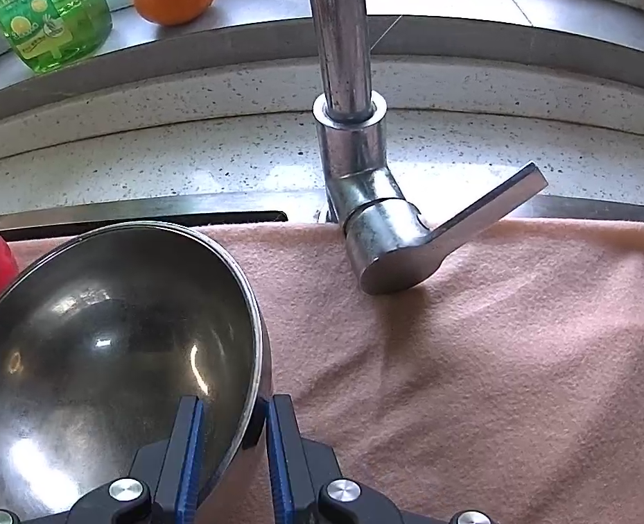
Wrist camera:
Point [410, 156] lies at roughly 321mm from the camera.
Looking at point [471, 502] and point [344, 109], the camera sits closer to point [471, 502].
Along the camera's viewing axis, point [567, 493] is 155mm out.
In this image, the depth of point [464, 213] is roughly 176mm.
